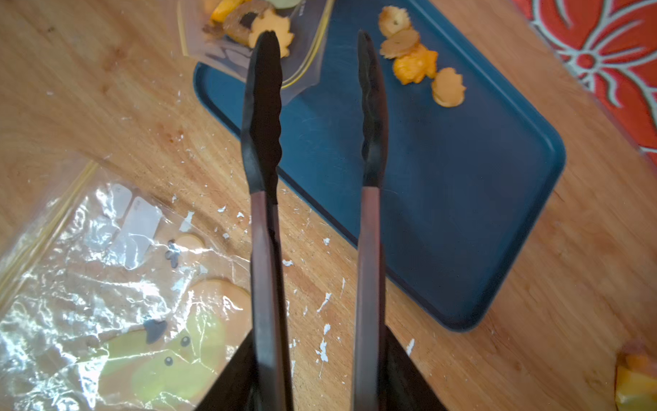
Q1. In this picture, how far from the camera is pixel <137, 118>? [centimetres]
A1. Roughly 23 cm.

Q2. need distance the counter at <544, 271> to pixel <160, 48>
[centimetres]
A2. About 49 cm, straight-line.

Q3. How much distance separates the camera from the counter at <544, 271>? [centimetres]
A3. The depth is 31 cm.

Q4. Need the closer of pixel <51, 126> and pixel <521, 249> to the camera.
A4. Closer: pixel <51, 126>

